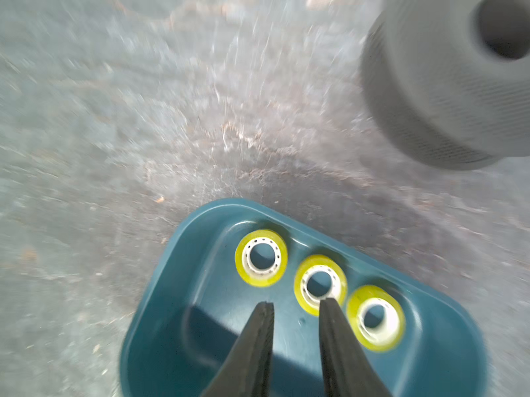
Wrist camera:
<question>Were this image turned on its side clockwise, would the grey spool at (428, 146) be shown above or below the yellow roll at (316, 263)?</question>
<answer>Below</answer>
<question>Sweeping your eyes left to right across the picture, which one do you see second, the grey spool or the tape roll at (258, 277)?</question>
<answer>The grey spool</answer>
